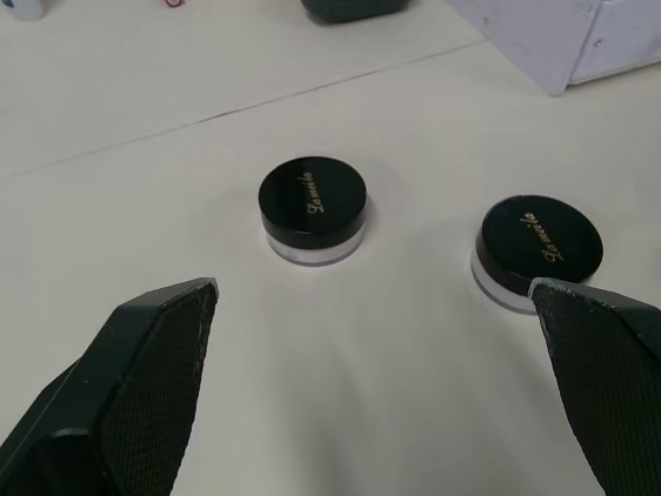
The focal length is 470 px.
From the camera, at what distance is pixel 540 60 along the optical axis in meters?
0.310

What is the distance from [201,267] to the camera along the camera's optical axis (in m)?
0.234

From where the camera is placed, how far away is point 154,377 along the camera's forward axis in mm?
68

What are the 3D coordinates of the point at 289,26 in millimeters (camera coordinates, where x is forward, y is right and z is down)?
(389, -34, -186)

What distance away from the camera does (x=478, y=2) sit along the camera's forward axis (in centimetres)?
35.6

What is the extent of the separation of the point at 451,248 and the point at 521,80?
16.8 centimetres

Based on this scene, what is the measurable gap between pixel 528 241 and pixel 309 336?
4.15 inches

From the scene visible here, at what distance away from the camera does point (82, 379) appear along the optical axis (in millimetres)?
60

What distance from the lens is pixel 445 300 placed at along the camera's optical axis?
0.214 metres

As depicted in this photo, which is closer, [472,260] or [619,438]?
[619,438]

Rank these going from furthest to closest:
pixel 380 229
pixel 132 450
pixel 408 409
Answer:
pixel 380 229 > pixel 408 409 > pixel 132 450

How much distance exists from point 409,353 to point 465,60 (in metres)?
0.248

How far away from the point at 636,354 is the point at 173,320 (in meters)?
0.072

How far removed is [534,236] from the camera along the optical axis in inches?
8.01

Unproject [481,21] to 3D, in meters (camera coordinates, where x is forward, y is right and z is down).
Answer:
(0.358, 0.117, -0.176)

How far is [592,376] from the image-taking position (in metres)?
0.078

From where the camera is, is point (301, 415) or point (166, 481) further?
point (301, 415)

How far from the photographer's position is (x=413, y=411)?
0.594 feet

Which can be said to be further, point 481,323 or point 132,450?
point 481,323

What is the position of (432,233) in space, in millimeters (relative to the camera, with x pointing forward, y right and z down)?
(241, 53, -8)

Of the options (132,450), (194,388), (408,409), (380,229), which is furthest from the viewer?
(380,229)

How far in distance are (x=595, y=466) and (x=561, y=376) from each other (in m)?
0.018
